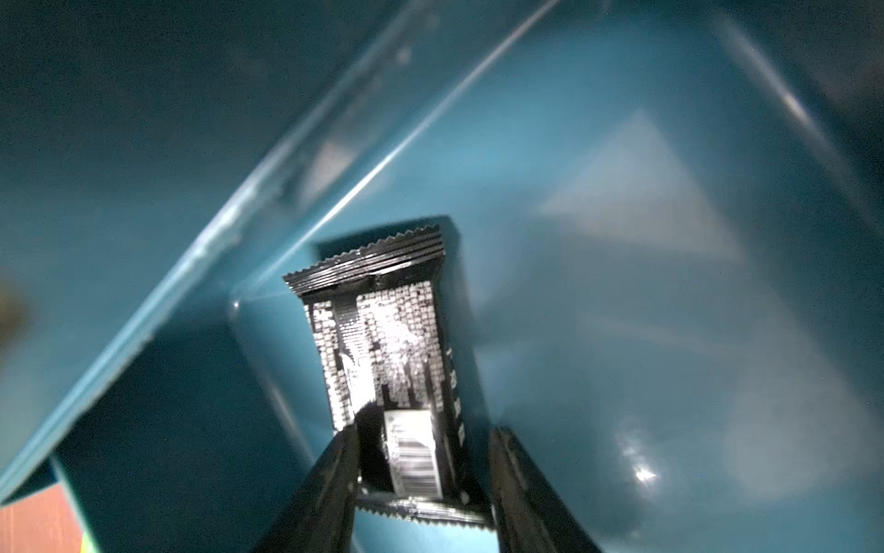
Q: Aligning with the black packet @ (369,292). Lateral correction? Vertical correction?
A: Left by 0.020 metres; up by 0.040 metres.
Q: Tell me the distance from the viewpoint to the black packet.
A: About 0.095 metres.
